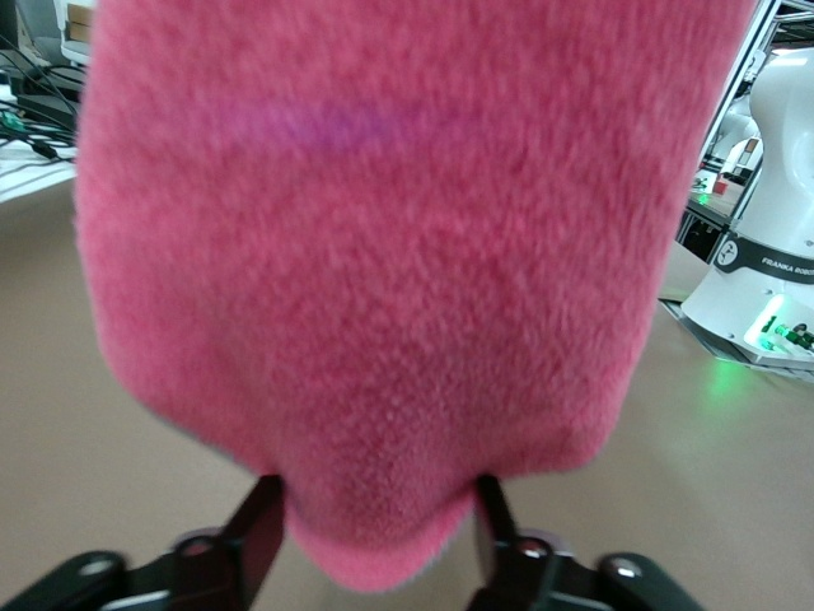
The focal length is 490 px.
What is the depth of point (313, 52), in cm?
8.5
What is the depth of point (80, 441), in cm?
31.5
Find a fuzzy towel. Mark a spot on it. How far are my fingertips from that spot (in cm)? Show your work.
Where the fingertips would meet: pixel (380, 497), depth ~ 16.4 cm
Fuzzy towel: pixel (377, 225), depth ~ 9.6 cm
Forward = object depth - fingertip depth = 9.6 - 16.4 = -6.8 cm
Right of the fingertips ~ 0.4 cm
Down from the fingertips ~ -7.9 cm
Straight-line distance = sqrt(forward**2 + right**2 + down**2) = sqrt((-6.8)**2 + 0.4**2 + (-7.9)**2) = 10.4 cm
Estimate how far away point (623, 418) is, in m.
0.486
